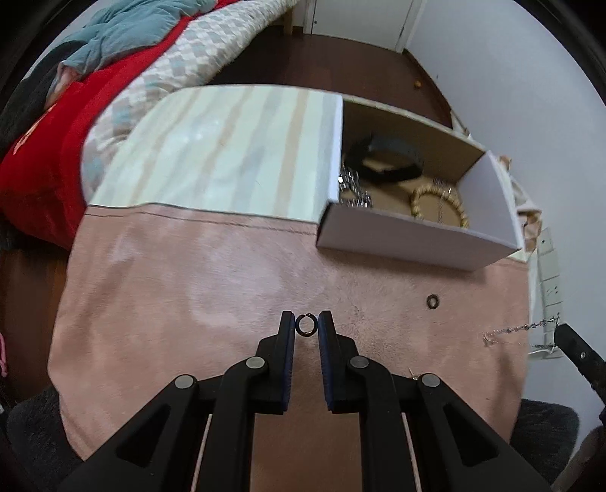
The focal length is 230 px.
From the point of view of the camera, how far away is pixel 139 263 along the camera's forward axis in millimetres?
167

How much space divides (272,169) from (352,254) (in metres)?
0.111

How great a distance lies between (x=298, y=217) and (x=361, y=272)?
7.1 centimetres

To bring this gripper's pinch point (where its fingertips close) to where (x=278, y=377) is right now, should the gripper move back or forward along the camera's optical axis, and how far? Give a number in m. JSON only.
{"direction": "back", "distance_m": 0.056}

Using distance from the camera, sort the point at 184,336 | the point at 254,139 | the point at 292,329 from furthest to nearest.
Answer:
the point at 254,139
the point at 184,336
the point at 292,329

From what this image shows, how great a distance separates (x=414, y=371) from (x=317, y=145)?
23.9 cm

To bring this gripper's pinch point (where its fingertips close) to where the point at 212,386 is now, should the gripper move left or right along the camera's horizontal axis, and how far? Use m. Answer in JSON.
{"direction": "left", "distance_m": 0.034}

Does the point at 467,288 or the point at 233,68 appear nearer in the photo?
the point at 467,288

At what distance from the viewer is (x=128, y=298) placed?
156 millimetres

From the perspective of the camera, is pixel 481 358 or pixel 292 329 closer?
pixel 292 329

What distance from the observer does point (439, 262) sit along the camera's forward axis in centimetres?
18.7

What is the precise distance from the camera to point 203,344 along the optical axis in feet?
0.509

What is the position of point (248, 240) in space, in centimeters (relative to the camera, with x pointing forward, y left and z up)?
(18.6, 4.6, 1.3)

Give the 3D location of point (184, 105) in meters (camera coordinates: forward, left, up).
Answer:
(0.240, 0.167, 0.211)

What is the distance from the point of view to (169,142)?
0.213 meters

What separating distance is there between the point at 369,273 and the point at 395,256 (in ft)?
0.089

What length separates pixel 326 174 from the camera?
0.217 m

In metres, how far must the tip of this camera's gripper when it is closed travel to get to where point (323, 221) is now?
0.062

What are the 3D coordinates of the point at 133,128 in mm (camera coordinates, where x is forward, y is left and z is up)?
(224, 245, 184)

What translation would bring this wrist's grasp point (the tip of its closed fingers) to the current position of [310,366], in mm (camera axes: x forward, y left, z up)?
(29, -4, -46)

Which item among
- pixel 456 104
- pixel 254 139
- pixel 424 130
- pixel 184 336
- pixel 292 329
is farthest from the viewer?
pixel 456 104

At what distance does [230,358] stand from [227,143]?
20.9 centimetres

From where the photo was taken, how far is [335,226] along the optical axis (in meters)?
0.151

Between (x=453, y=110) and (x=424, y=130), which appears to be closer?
(x=424, y=130)

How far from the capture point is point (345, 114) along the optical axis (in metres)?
0.180

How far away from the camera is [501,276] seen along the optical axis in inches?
8.02

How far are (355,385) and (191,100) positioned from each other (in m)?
0.363
